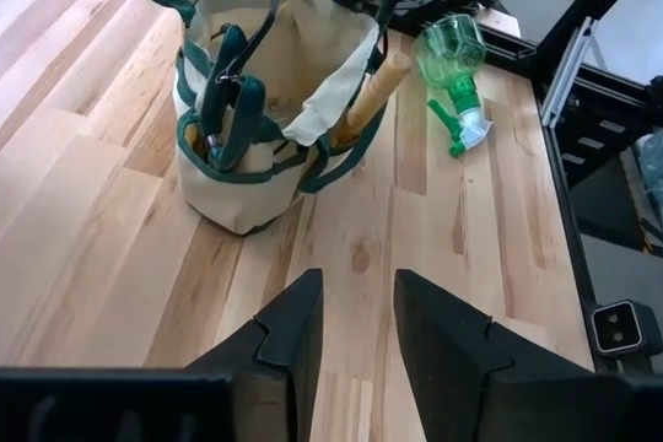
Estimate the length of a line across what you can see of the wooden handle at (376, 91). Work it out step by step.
Physical size ≈ 7.9 cm
Edge pixels: (339, 142), (404, 55)
Size in the image = √((404 - 339)² + (142 - 55)²) = 109 px
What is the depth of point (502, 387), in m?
0.05
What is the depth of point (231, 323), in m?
0.32
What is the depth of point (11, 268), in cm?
29.5
